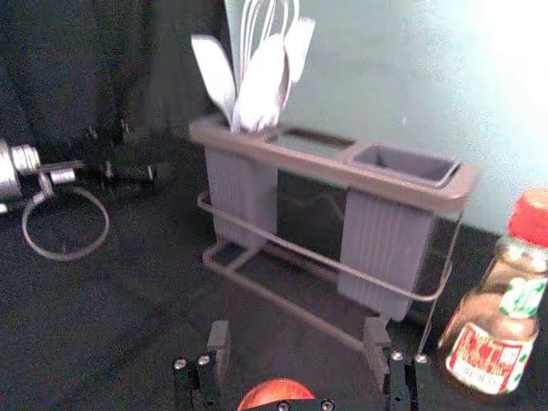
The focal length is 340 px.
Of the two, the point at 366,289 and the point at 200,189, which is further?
the point at 200,189

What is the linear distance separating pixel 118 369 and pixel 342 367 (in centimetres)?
18.8

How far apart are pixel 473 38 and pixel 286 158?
0.566m

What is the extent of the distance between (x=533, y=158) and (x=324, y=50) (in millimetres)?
485

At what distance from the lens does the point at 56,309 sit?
1.096 ft

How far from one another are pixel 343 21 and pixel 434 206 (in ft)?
2.189

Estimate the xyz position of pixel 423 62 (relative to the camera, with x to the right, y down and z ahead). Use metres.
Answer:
(0.300, -0.288, 0.668)

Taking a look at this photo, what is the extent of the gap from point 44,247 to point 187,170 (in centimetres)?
24.8

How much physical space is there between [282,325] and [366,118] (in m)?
0.608

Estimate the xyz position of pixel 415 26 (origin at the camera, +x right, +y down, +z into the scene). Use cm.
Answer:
(27.7, -34.9, 65.1)

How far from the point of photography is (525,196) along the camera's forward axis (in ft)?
0.641

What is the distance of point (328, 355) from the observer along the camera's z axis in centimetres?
28.8

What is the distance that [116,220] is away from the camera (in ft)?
1.508

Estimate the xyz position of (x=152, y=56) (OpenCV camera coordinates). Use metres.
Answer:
(-0.297, -0.369, 0.828)

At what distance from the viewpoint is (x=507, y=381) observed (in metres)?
0.233

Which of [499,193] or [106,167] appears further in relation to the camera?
[499,193]

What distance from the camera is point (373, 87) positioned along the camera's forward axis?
0.749 m

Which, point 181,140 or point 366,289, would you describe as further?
point 181,140

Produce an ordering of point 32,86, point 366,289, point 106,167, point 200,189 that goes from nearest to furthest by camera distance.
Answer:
point 366,289 → point 106,167 → point 200,189 → point 32,86

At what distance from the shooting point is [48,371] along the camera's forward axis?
281mm

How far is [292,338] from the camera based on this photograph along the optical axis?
0.992 ft

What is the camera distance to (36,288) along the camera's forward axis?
0.357 m

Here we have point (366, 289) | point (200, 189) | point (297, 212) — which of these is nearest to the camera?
point (366, 289)
